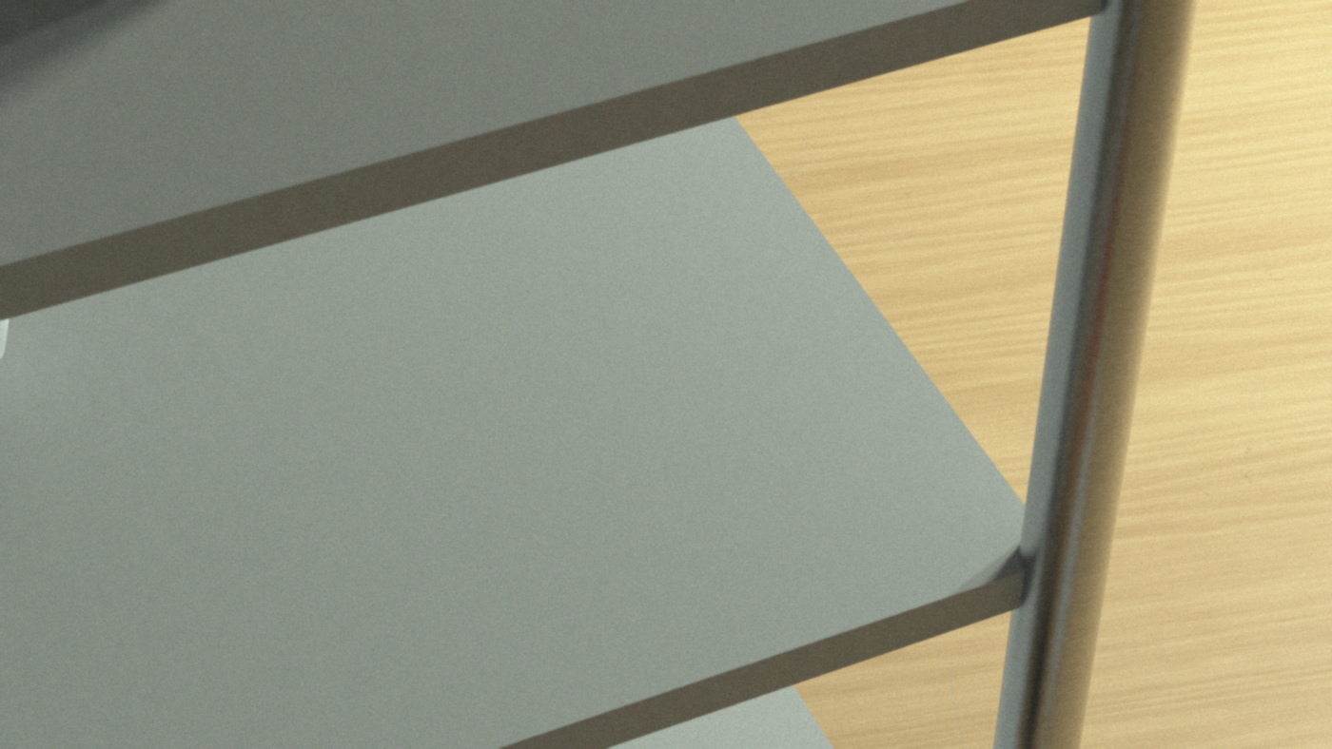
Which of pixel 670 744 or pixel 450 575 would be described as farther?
pixel 670 744

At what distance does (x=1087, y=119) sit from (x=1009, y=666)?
13.5cm

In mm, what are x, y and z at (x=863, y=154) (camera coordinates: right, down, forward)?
(68, -76, 1160)

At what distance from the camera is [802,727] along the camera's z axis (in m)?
0.777

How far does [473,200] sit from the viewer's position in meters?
0.697

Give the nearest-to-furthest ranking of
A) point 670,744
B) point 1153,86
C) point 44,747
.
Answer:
point 1153,86 → point 44,747 → point 670,744

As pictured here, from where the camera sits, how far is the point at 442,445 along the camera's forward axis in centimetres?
64.4

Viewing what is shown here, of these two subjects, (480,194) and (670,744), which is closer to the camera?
(480,194)

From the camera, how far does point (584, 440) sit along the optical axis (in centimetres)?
64.6

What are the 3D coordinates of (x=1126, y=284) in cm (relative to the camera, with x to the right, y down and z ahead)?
(7.7, -1.5, 56.8)

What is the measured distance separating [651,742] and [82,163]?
1.043 ft

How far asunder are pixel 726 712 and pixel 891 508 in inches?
6.19

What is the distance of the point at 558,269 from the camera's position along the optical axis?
0.681 m

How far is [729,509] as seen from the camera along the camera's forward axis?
0.633m

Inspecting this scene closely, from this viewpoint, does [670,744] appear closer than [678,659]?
No

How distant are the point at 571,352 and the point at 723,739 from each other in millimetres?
145

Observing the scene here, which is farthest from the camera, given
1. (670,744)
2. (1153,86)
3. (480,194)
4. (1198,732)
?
(1198,732)

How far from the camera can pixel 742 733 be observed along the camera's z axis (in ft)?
2.543

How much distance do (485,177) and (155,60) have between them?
0.053 m

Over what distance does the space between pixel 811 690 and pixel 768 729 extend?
0.207m

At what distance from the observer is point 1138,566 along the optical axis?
102.1 centimetres

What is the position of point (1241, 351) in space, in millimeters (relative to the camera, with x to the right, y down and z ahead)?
(186, -8, 1092)

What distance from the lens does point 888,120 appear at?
117.4cm
